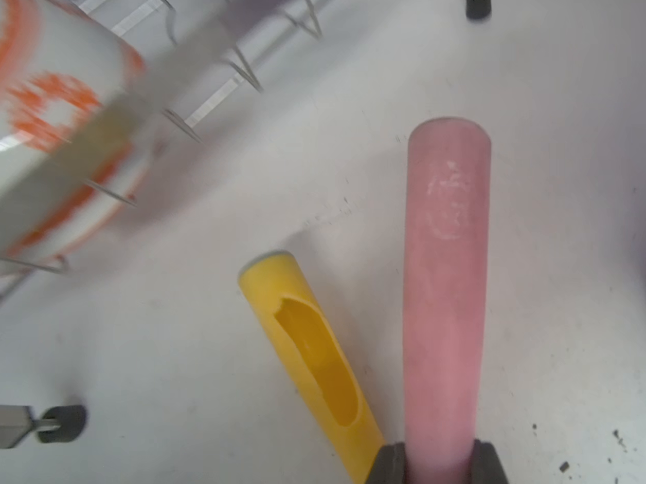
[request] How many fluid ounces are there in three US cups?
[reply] 24 fluid ounces
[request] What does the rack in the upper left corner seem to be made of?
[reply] The rack seems to be made of metal.
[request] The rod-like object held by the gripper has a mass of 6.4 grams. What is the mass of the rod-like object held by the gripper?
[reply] Its mass is 6.4 grams.
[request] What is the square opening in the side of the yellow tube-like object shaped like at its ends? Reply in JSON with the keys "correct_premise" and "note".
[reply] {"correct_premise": false, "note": "The opening is not square; it is a long slot, rounded at its lower end."}
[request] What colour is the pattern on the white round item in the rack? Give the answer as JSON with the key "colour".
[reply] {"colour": "orange"}
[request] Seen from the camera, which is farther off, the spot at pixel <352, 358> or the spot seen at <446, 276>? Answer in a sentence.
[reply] The spot at pixel <352, 358> sits farther back.
